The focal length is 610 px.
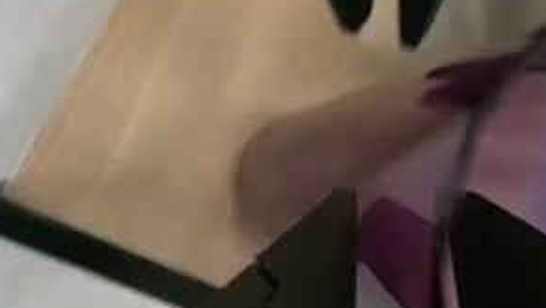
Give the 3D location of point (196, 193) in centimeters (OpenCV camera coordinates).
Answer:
(-2.7, 1.4, 23.0)

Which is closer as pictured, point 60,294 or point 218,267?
point 218,267

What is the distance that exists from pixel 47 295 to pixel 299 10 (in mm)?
228

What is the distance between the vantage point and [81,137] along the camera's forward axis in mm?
219

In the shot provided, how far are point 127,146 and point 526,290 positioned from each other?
174 mm

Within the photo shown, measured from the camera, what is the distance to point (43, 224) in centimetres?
18.4

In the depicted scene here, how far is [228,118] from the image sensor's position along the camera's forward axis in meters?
0.234

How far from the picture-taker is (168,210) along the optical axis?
0.227 m

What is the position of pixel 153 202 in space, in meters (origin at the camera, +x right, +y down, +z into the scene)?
(-0.042, 0.017, 0.225)

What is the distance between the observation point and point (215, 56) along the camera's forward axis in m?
0.232

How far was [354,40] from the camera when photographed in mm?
251

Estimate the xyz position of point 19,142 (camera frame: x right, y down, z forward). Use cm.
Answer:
(-14.0, -0.7, 35.9)

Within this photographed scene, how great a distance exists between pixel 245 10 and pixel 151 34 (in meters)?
0.037

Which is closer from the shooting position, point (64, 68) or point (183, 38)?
point (183, 38)

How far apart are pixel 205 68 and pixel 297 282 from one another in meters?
0.170

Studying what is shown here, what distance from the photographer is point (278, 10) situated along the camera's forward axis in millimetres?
241

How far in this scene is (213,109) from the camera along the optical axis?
0.232 meters

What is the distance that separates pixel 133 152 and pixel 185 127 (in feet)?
0.067

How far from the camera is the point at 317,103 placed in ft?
0.803

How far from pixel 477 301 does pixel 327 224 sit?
0.082 feet
